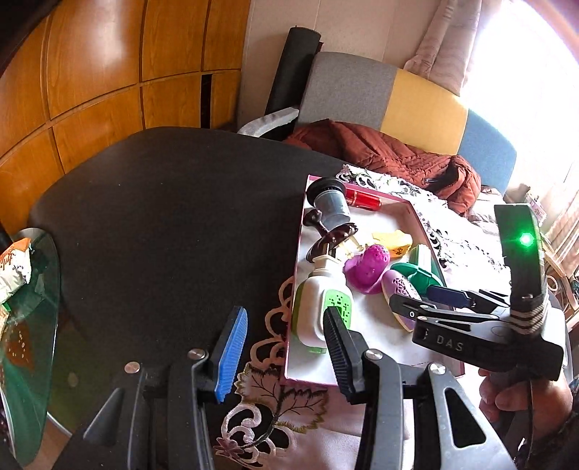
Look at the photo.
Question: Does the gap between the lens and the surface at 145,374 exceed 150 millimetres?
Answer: Nope

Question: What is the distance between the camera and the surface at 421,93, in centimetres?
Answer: That's 62.9 centimetres.

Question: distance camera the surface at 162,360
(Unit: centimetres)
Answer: I'd estimate 15.9 centimetres.

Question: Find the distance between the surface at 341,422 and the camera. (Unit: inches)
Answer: Estimated at 5.5 inches.

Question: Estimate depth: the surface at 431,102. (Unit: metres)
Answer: 0.631 metres, roughly.

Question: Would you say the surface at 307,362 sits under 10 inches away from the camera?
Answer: Yep

